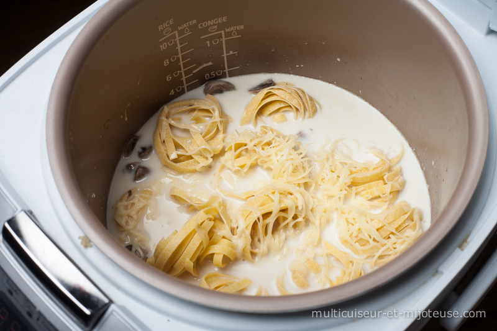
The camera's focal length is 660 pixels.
[request] Guess how far the pasta nest @ (279, 104) is from the lens. (in inches) Use a full sentence.
[reply] Relative to the camera, the pasta nest @ (279, 104) sits at a depth of 19.1 inches.
[request] How far is the spot at pixel (209, 46) from where the picture was taken? (in inches) Use a full sentence.
[reply] From where the picture was taken, the spot at pixel (209, 46) is about 18.9 inches away.
[request] Measure the straight-line distance from the pasta nest @ (279, 104) to the spot at pixel (484, 278). (in inches) Use a full sentence.
[reply] The 3D distance between the pasta nest @ (279, 104) and the spot at pixel (484, 278) comes to 7.4 inches.
[request] Give me the depth of the spot at pixel (246, 238). (in inches) Tell me briefly.
[reply] The depth at the spot at pixel (246, 238) is 16.7 inches.
